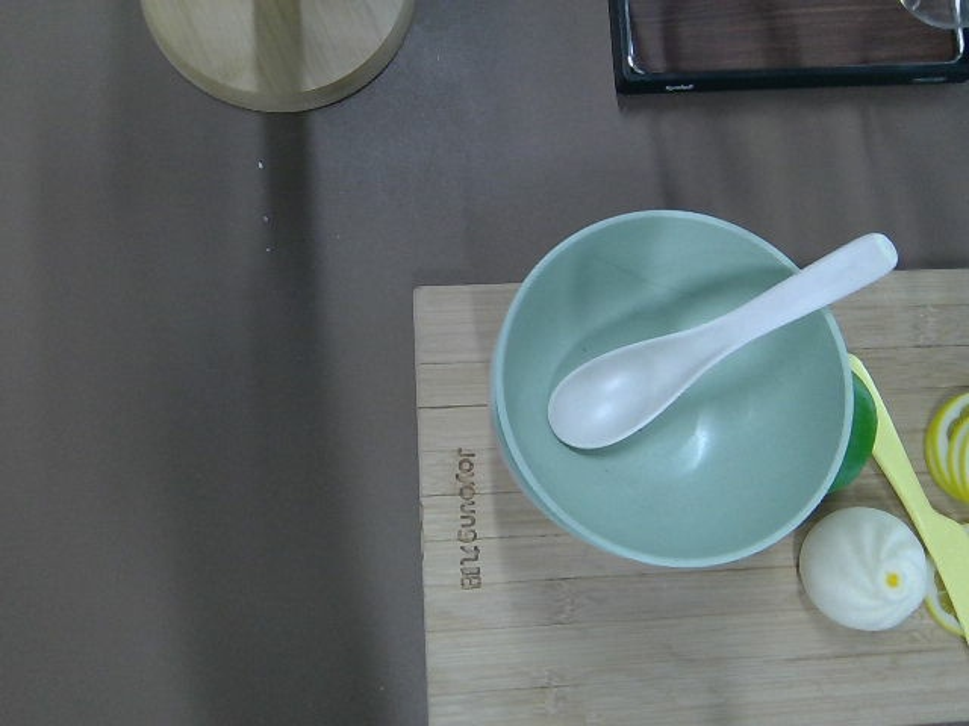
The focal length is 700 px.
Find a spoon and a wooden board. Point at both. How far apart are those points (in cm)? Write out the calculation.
Spoon: pixel (616, 392), depth ≈ 29.9 cm
Wooden board: pixel (258, 53), depth ≈ 37.2 cm
Gap across the image ≈ 25.1 cm
Depth gap = 37.2 - 29.9 = 7.3 cm
Distance = √(gap across the image² + depth gap²) = √(25.1² + 7.3²) = 26.1 cm
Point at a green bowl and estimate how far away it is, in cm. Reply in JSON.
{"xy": [701, 490], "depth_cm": 29.3}
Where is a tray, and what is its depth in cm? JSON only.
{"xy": [674, 46], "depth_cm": 39.2}
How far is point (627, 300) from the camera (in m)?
0.31
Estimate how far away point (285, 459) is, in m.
0.36
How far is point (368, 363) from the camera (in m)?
0.37
